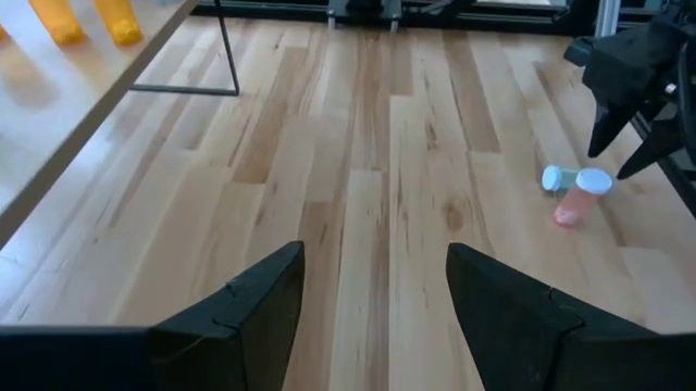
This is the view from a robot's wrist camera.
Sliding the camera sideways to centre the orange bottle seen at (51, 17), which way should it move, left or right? Left.
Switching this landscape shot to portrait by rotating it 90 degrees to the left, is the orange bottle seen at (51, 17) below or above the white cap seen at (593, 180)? Below.
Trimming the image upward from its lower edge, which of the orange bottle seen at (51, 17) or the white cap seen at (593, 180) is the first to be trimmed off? The white cap.
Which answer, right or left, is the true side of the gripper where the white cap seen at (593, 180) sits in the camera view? Right.
